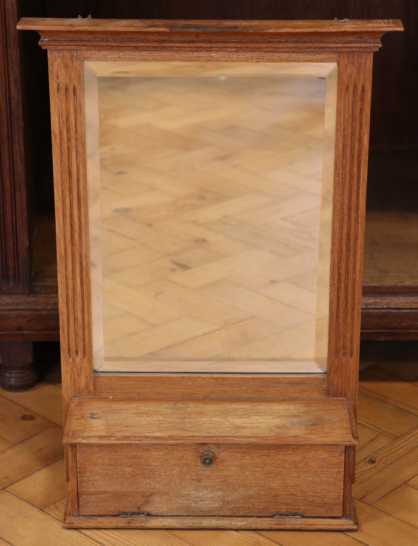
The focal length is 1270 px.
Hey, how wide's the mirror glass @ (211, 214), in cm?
32.4 cm
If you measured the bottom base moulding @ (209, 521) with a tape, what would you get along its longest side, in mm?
403 mm
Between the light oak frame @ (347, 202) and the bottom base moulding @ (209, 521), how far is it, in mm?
479 mm
